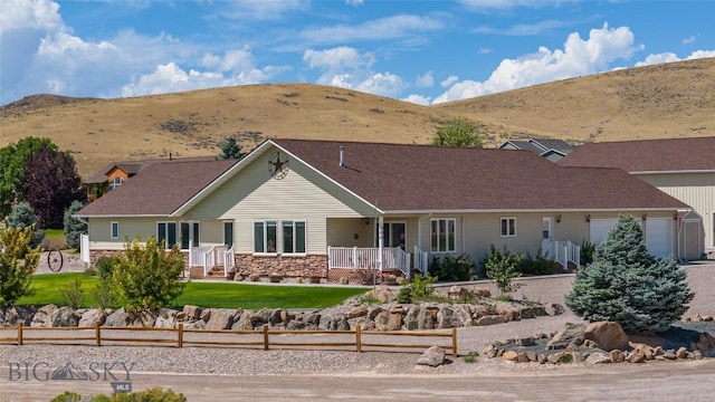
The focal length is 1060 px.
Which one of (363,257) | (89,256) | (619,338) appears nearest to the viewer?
(619,338)

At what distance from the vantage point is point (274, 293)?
3825 cm

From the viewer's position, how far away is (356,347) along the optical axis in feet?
91.2

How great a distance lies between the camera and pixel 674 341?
28156 millimetres

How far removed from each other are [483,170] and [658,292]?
21645mm

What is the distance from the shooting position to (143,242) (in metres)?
52.3

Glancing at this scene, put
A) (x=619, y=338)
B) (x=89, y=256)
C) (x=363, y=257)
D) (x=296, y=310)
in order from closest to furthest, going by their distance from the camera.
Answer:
(x=619, y=338), (x=296, y=310), (x=363, y=257), (x=89, y=256)

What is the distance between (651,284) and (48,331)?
60.6ft

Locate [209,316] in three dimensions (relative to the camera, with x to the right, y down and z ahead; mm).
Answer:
(-4658, 3638, 33281)

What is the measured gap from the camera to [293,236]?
4356 cm

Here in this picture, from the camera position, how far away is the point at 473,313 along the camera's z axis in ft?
107

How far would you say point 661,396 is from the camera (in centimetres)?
2200

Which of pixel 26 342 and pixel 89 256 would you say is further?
pixel 89 256

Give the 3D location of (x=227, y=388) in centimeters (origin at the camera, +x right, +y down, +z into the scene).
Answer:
(-295, 424, 2395)

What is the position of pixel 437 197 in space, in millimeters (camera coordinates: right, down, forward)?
(3276, -160, 43375)

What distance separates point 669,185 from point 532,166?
1084cm

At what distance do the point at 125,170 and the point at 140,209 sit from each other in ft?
94.5

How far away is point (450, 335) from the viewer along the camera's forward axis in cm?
2678

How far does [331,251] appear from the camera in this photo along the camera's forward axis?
42.0 metres

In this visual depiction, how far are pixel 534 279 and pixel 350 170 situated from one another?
878cm

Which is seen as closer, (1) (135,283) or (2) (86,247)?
(1) (135,283)

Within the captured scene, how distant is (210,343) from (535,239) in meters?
21.0

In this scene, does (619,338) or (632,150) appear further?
(632,150)
